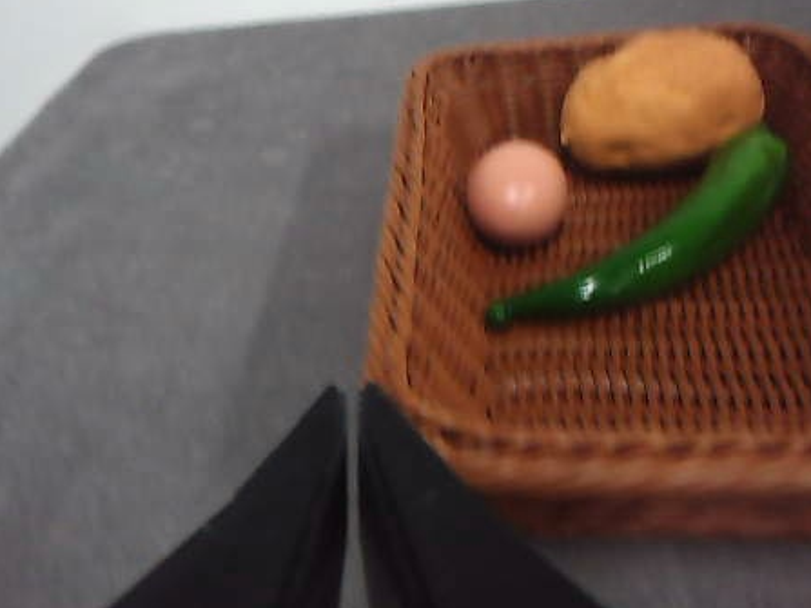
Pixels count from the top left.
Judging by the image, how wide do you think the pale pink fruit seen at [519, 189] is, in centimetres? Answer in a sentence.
The pale pink fruit seen at [519, 189] measures 4.3 centimetres across.
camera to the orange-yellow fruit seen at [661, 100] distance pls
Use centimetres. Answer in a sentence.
The orange-yellow fruit seen at [661, 100] lies at roughly 36.1 centimetres from the camera.
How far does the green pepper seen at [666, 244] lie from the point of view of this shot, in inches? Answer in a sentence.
The estimated depth of the green pepper seen at [666, 244] from the camera is 12.2 inches.
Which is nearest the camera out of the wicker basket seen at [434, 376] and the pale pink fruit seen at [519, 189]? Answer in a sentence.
Of the wicker basket seen at [434, 376] and the pale pink fruit seen at [519, 189], the camera is closer to the wicker basket.
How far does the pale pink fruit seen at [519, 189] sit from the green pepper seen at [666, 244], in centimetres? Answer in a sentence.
The straight-line distance between the green pepper seen at [666, 244] and the pale pink fruit seen at [519, 189] is 6.1 centimetres.
